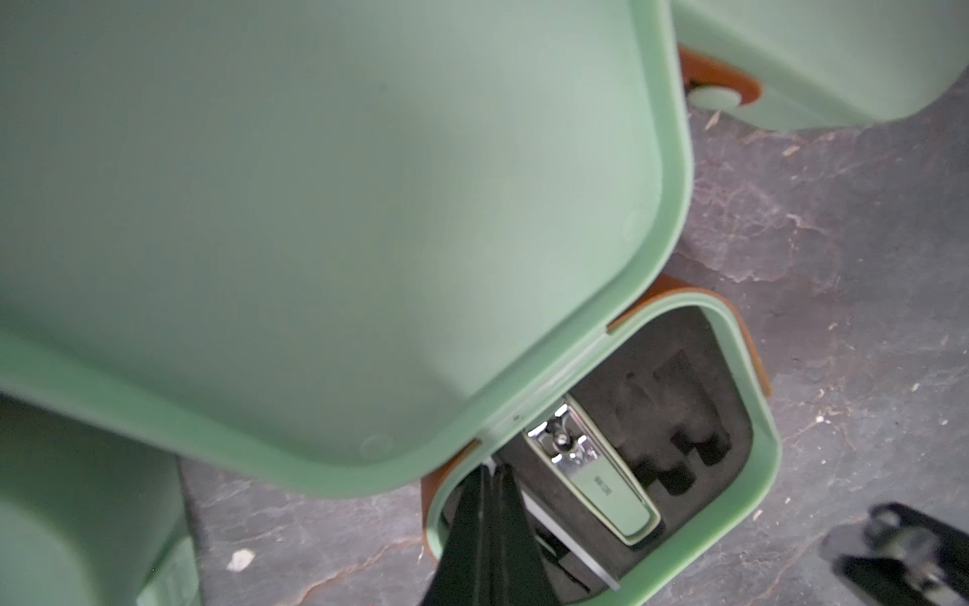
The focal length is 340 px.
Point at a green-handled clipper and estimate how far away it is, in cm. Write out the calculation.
Position in the image: (567, 440)
Edges: (574, 493), (617, 454)
Apparent size = √((617 - 574)² + (493 - 454)²) = 58 px
Real size ≈ 1.9 cm
Depth = focal length · real size / apparent size = 340 · 1.9 / 58 = 11.1 cm
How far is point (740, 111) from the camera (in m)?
0.090
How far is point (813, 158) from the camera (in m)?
0.108
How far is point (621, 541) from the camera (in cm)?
12.8
